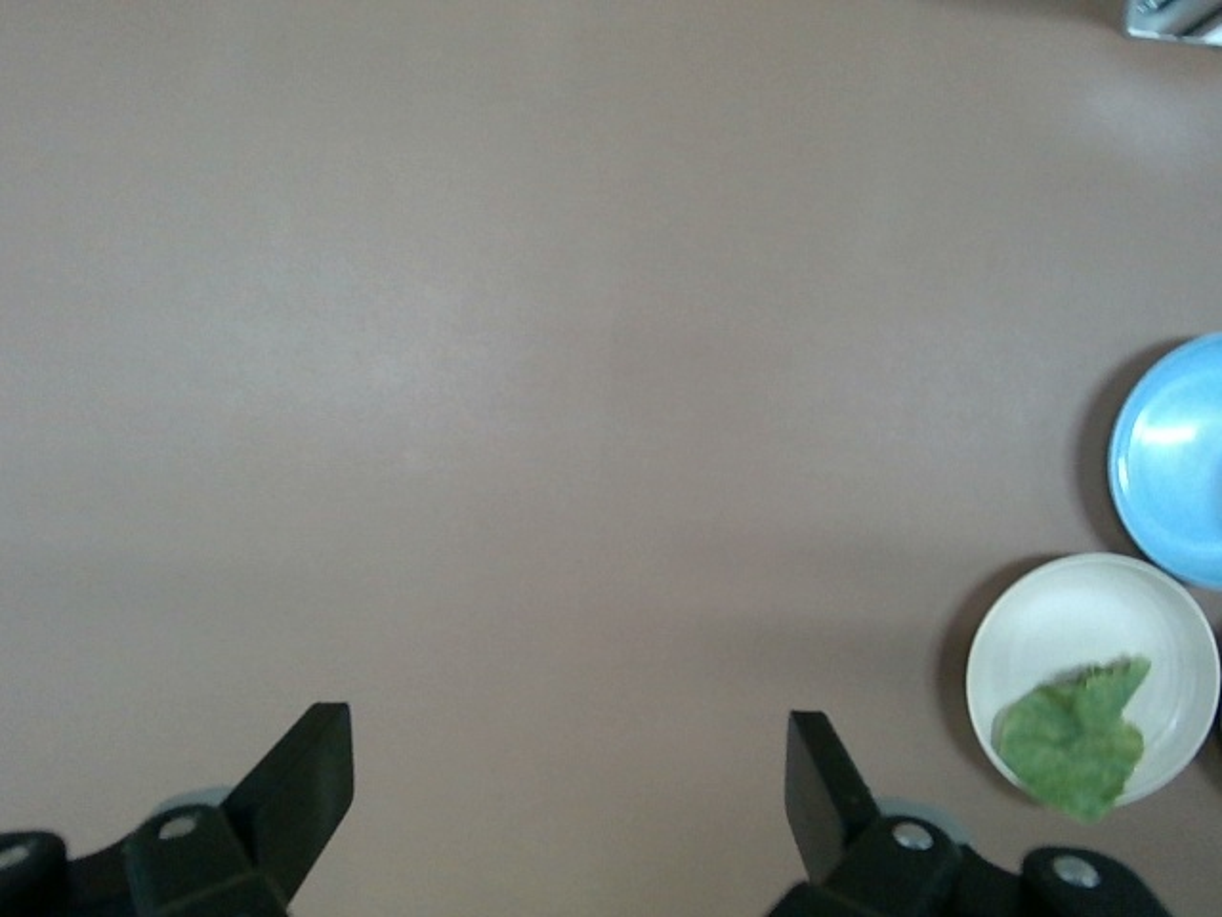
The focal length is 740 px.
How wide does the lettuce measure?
around 0.114 m
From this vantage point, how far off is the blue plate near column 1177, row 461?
around 0.579 m
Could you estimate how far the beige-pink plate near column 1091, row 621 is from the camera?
around 0.589 m
